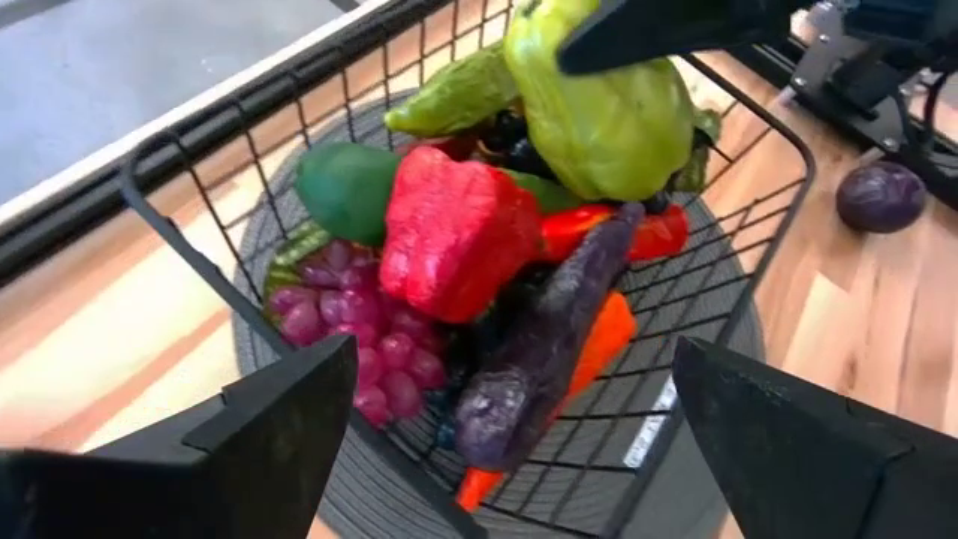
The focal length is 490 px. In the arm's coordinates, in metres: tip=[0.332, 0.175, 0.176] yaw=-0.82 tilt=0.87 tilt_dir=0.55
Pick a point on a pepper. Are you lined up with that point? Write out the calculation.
Pepper: at (600, 111)
Spot straight below the gripper: (424, 464)
Offset right in the picture ≈ 0.058 m
Offset up in the picture ≈ 0.141 m
Picture right, in the arm's axes = (cos(yaw), sin(yaw)) = (cos(-0.82), sin(-0.82)) = (0.682, -0.731)
Picture up, in the arm's axes = (-sin(yaw), cos(yaw)) = (0.731, 0.682)
Move = offset right × picture right + offset up × picture up = 0.058 × (0.682, -0.731) + 0.141 × (0.731, 0.682) = (0.143, 0.054) m
New position = tip + move = (0.332, 0.175) + (0.143, 0.054) = (0.475, 0.229) m
Length of the move = √(0.143² + 0.054²) = 0.153 m
Lined up (within 0.02 m)? 0.153 ≥ 0.02, so no
